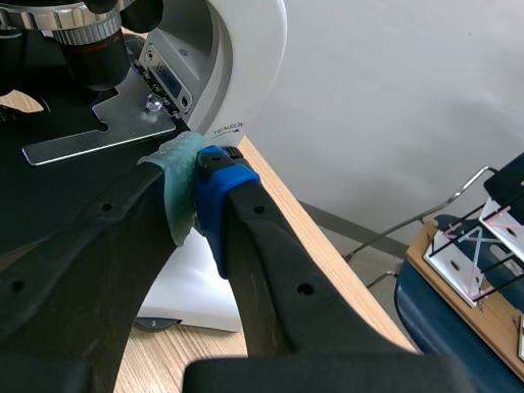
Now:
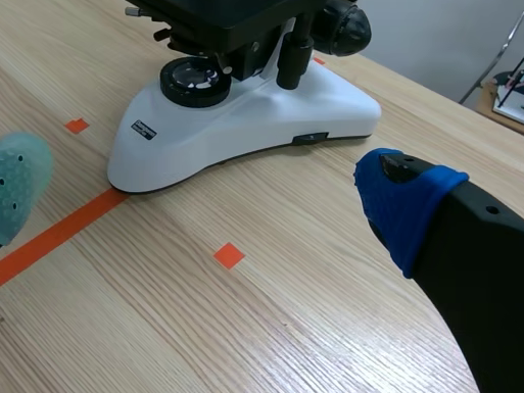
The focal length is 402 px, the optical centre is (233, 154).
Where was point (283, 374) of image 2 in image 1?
out of view
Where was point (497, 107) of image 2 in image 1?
[428, 256]
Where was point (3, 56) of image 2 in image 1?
out of view
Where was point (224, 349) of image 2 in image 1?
out of view
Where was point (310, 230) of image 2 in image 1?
out of view
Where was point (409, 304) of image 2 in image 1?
out of view
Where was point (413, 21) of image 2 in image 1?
[381, 133]
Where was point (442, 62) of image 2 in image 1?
[396, 181]
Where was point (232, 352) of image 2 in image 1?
out of view
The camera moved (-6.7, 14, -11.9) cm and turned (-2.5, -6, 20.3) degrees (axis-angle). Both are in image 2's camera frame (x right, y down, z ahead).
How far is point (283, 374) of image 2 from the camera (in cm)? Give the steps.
In image 1: out of view, so can't triangulate
Depth ≈ 27.9 cm
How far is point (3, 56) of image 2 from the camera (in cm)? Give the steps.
In image 1: out of view, so can't triangulate
Depth ≈ 49.0 cm
